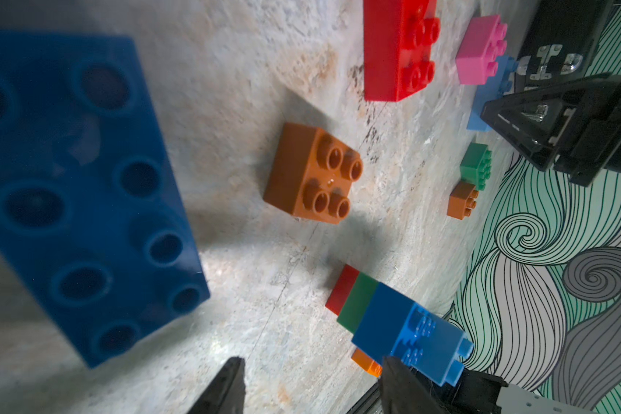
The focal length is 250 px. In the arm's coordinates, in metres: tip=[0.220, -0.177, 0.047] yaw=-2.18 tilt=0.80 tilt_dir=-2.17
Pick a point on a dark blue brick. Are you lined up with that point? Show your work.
Dark blue brick: at (59, 190)
Where the gripper would land if it went straight down: (251, 306)
Offset right in the image ≈ -0.047 m
Offset up in the image ≈ 0.074 m
Image right, in the arm's axes = (cos(yaw), sin(yaw)) = (cos(-2.18), sin(-2.18)) = (-0.572, -0.820)
Image up, in the arm's axes = (-sin(yaw), cos(yaw)) = (0.820, -0.572)
Move = offset right × image right + offset up × image up = -0.047 × (-0.572, -0.820) + 0.074 × (0.820, -0.572) = (0.088, -0.004) m
Goal = tip + move = (0.220, -0.177) + (0.088, -0.004) = (0.308, -0.181) m
Distance to move = √(0.088² + (-0.004)²) = 0.088 m
Lined up (within 0.02 m)? 0.088 ≥ 0.02, so no
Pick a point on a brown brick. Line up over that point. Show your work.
Brown brick: at (311, 173)
Where the gripper would land if it went straight down: (251, 306)
Offset right in the image ≈ 0.021 m
Offset up in the image ≈ 0.062 m
Image right, in the arm's axes = (cos(yaw), sin(yaw)) = (cos(-2.18), sin(-2.18)) = (-0.572, -0.820)
Image up, in the arm's axes = (-sin(yaw), cos(yaw)) = (0.820, -0.572)
Move = offset right × image right + offset up × image up = 0.021 × (-0.572, -0.820) + 0.062 × (0.820, -0.572) = (0.039, -0.053) m
Goal = tip + move = (0.220, -0.177) + (0.039, -0.053) = (0.259, -0.230) m
Distance to move = √(0.039² + (-0.053)²) = 0.066 m
Lined up before moving (within 0.02 m)? 0.066 ≥ 0.02, so no
